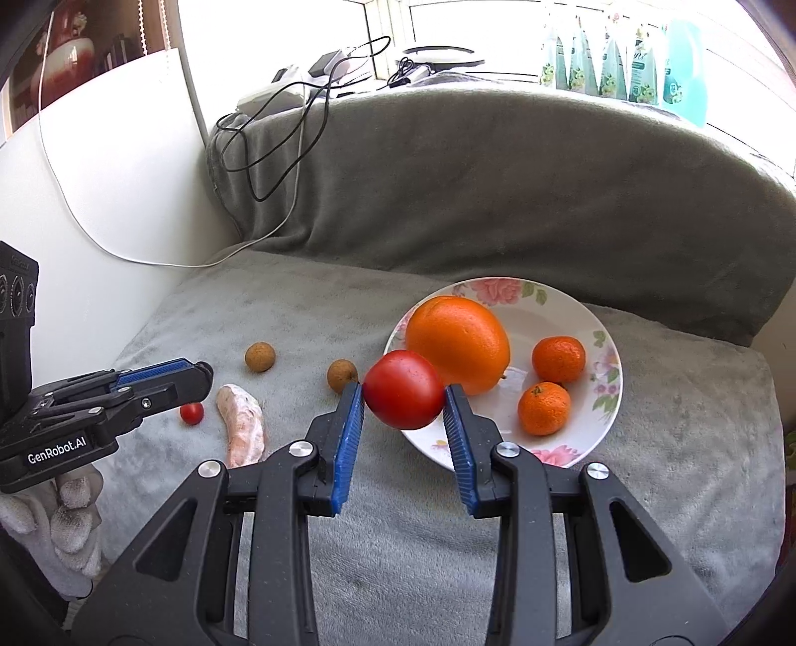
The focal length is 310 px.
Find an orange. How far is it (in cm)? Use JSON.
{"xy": [462, 339], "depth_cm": 18.5}
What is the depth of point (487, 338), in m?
0.185
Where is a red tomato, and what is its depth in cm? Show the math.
Pixel: (402, 389)
Opposite edges: (376, 362), (433, 419)
Apparent span = √((433 - 376)² + (419 - 362)²) = 81 px
Real span ≈ 3.1 cm
Depth = focal length · real span / apparent span = 310 · 3.1 / 81 = 11.9 cm
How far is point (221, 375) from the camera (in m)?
0.268
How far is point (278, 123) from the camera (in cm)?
30.1
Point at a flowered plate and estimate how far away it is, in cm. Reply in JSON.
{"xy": [532, 312], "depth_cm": 24.9}
